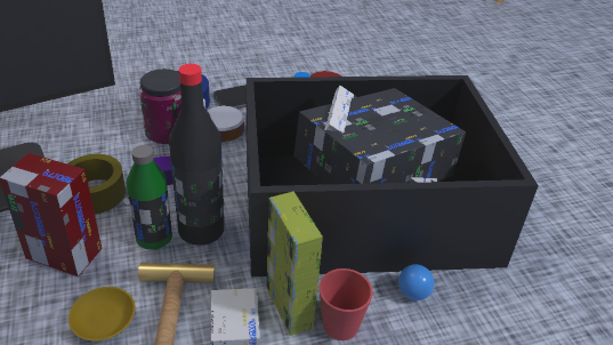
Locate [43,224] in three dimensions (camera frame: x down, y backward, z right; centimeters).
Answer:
(7.4, -82.1, -37.3)

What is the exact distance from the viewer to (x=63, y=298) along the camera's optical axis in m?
0.844

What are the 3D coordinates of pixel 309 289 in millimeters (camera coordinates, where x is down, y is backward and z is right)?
(151, -774, 4)

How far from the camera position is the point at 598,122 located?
1.273 m

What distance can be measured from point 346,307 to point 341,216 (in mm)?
131

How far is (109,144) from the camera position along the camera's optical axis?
1.122m

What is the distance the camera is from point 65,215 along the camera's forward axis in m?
0.800

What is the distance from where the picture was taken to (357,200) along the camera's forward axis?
817 mm

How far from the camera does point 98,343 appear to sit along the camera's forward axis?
31.25 inches

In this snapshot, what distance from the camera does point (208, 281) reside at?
87.1 centimetres

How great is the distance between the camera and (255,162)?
0.837 metres

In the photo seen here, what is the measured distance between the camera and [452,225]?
2.850 feet

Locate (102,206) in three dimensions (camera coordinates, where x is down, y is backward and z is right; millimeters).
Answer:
(56, -972, -343)
